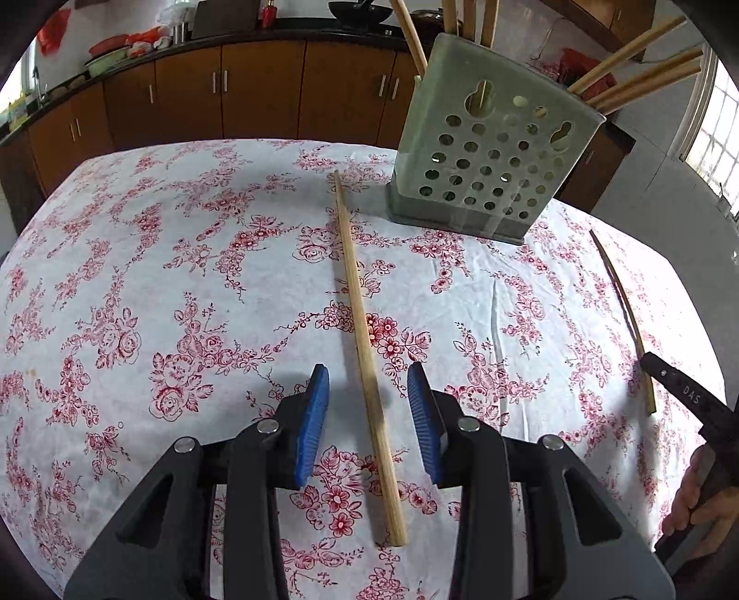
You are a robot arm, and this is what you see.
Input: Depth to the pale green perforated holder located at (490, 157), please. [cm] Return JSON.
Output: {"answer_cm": 16.1}
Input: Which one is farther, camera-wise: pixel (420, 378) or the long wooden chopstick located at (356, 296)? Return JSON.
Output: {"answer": "long wooden chopstick located at (356, 296)"}
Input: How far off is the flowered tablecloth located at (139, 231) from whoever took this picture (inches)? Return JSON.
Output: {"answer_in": 6.2}
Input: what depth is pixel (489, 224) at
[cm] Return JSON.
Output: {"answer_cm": 20.8}
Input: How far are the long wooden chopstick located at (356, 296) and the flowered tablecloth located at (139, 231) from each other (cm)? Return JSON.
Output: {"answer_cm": 17.2}
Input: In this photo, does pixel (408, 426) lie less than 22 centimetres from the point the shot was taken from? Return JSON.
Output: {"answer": true}
